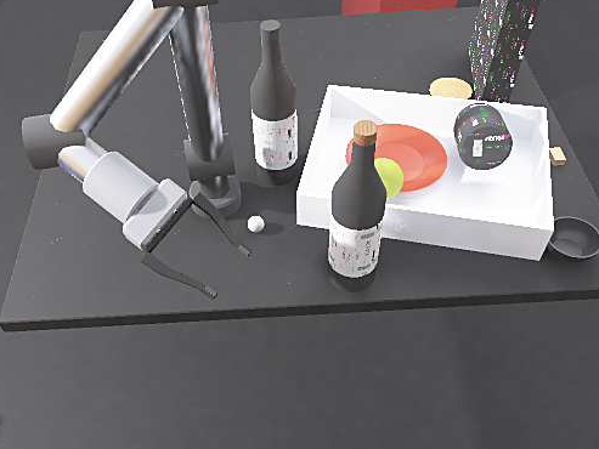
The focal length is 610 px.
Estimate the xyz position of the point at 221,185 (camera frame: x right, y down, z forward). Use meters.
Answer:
(-0.133, -0.067, 1.039)

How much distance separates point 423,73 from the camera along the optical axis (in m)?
1.346

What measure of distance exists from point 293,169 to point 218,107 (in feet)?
0.818

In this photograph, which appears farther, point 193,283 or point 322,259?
point 322,259

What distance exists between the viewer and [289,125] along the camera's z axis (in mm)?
1034

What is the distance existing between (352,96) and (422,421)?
99.8cm

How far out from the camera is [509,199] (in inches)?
43.05

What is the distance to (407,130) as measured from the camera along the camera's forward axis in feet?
3.920

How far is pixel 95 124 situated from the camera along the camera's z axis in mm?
786

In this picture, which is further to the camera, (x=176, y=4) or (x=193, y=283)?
(x=193, y=283)

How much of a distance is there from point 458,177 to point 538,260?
213mm

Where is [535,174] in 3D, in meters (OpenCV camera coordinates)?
(0.417, -0.089, 1.110)

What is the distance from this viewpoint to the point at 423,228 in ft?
3.304

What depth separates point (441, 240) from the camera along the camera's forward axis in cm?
102.0

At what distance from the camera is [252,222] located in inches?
40.67

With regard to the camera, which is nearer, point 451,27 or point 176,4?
point 176,4

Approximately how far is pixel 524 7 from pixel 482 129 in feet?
0.752
